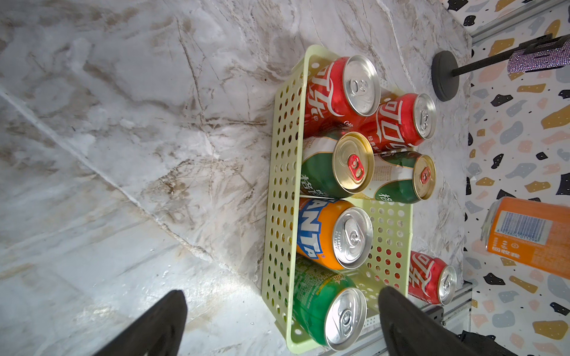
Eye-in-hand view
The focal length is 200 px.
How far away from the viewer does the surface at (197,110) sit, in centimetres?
22.4 centimetres
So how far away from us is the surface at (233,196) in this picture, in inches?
9.7 inches
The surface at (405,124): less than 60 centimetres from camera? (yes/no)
Yes
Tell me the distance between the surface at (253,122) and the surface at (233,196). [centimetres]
9.3 centimetres
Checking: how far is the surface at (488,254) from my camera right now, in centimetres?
59.0 centimetres
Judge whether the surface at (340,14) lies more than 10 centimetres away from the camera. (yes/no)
Yes
